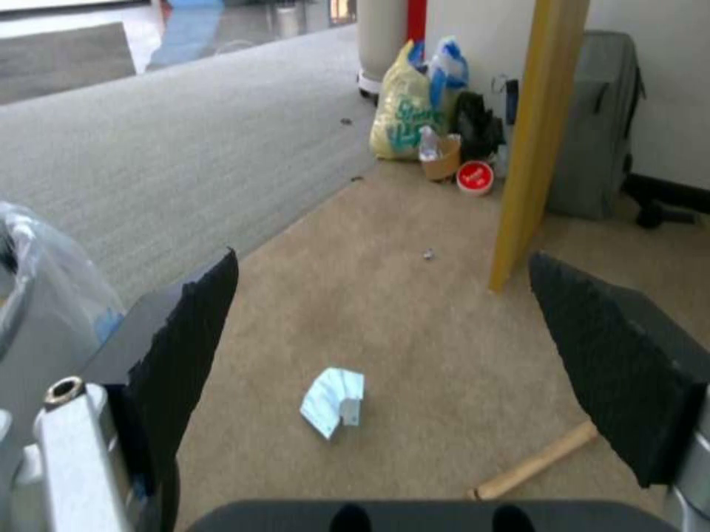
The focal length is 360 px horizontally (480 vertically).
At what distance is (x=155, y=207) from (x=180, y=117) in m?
0.819

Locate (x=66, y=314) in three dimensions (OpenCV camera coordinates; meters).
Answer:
(-0.204, 0.025, 0.251)

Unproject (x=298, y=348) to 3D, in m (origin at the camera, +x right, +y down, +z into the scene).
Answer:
(-0.116, 0.122, 0.718)

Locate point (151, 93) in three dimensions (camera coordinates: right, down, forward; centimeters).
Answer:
(-124.9, -79.3, 216.7)

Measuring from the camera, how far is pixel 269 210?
1.117m

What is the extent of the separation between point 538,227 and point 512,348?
1.370 ft

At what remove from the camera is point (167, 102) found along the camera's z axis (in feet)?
6.660

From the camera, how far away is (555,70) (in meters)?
0.719

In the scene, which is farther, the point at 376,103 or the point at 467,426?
the point at 376,103

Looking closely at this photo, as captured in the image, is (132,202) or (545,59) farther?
(132,202)

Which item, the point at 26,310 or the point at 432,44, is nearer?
the point at 26,310

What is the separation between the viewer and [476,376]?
0.654m

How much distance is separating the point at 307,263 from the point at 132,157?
3.310 feet

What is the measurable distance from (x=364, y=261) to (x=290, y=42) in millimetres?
2964

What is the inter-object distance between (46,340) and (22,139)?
6.509 ft

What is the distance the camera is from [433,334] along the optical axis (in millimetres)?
731

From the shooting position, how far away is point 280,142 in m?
1.545

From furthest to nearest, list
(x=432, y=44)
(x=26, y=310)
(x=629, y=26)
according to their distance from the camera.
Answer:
(x=432, y=44)
(x=629, y=26)
(x=26, y=310)

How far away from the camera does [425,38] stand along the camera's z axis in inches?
53.18

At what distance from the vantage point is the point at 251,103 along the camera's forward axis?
6.413 ft

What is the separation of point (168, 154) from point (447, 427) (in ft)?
4.577

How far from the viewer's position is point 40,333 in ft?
0.762

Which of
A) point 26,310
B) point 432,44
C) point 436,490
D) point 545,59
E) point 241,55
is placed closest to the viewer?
point 26,310
